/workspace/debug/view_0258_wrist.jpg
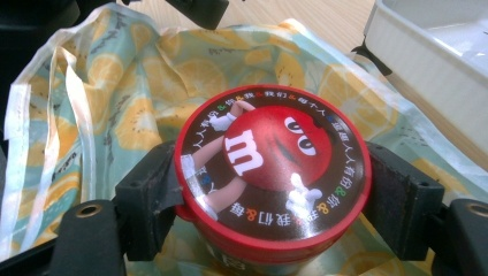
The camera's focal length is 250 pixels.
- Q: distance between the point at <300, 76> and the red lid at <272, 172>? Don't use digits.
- Four inches.
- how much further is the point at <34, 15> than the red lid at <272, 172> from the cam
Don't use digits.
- Six inches.
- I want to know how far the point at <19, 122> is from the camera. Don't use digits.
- Five inches.
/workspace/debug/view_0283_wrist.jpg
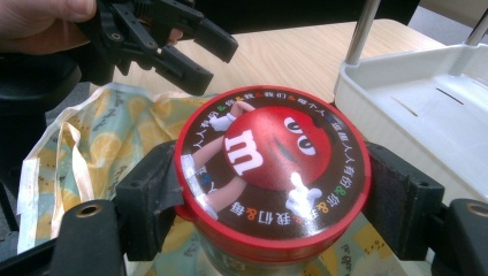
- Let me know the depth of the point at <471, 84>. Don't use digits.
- Eleven inches.
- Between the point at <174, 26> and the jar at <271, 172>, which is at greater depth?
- The point at <174, 26>.
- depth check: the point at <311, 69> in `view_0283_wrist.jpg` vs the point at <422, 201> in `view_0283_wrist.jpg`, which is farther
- The point at <311, 69> in `view_0283_wrist.jpg`.
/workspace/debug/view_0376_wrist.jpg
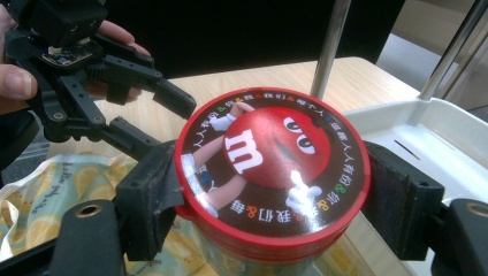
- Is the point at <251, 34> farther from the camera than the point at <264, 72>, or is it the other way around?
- The point at <251, 34>.
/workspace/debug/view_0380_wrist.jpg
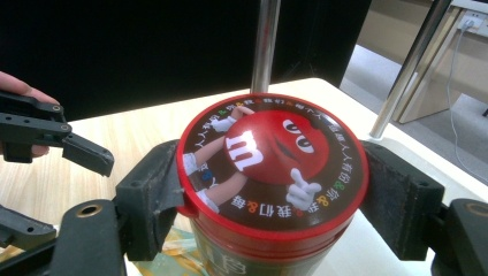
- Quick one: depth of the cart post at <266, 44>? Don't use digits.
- Six inches.
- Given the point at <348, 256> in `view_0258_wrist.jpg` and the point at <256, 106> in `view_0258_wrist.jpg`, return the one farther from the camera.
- The point at <348, 256> in `view_0258_wrist.jpg`.
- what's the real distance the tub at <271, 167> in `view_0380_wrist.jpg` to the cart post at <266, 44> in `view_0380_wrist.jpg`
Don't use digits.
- Four inches.
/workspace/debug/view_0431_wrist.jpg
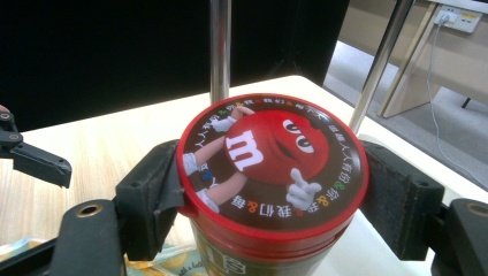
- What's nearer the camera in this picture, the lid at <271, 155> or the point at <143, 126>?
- The lid at <271, 155>.
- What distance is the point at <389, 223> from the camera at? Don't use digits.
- Three inches.
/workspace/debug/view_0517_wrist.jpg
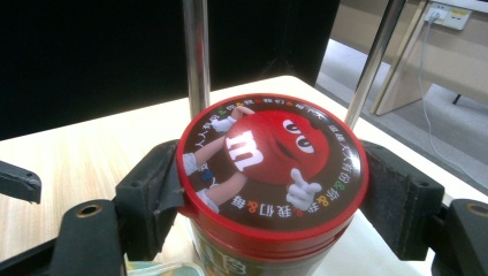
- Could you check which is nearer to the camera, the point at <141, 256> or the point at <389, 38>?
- The point at <141, 256>.
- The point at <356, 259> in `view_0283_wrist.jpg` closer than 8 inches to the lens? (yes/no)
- Yes.
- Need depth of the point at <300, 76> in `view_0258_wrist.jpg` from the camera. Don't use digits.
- Seven inches.
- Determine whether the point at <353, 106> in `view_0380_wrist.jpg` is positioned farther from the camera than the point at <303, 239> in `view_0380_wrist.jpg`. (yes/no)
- Yes.
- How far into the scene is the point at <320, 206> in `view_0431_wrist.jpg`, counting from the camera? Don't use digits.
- Three inches.
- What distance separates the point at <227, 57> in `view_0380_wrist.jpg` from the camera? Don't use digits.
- Thirty-nine inches.
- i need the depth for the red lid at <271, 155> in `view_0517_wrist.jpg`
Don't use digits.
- Three inches.
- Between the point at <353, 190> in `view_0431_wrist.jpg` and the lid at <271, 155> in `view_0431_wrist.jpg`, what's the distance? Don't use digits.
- One inch.
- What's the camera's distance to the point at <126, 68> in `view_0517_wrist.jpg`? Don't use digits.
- Thirty-two inches.
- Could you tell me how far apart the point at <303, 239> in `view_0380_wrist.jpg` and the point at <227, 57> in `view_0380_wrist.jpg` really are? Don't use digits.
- Thirty-nine inches.
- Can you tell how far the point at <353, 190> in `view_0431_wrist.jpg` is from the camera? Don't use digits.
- Three inches.
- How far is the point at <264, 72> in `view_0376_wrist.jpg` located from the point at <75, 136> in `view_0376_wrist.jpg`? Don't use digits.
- Fourteen inches.
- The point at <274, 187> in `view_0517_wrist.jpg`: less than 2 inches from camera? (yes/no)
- No.
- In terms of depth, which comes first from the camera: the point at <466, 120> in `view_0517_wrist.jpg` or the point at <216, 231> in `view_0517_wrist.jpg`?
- The point at <216, 231> in `view_0517_wrist.jpg`.
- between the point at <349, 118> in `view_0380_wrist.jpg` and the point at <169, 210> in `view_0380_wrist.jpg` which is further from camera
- The point at <349, 118> in `view_0380_wrist.jpg`.
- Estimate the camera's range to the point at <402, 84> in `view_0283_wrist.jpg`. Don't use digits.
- Eleven inches.
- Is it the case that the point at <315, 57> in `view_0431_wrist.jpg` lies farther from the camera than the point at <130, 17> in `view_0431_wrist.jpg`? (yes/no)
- Yes.
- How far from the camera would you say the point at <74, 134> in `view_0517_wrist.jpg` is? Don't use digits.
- Fourteen inches.
